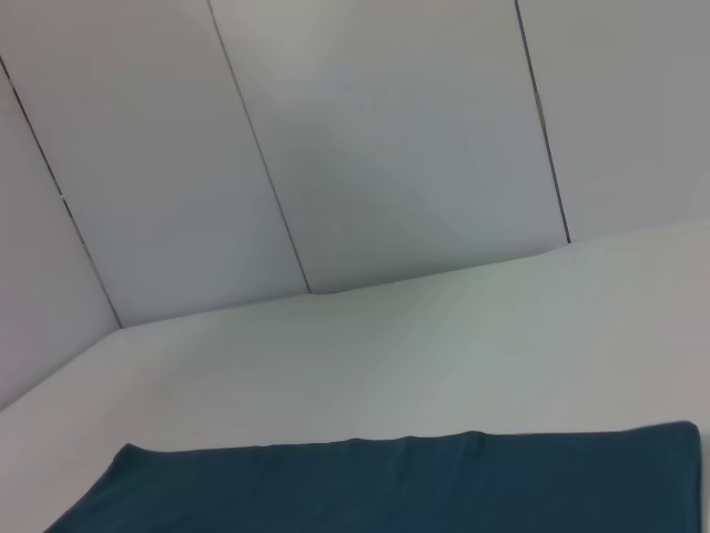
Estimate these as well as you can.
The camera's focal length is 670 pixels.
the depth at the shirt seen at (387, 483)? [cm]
51.0 cm

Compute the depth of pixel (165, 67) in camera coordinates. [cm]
98.1 cm

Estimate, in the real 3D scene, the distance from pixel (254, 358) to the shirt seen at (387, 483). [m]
0.378 m

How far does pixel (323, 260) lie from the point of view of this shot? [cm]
101.0 cm

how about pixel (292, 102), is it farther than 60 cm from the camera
Yes

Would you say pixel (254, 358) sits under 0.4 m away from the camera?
No

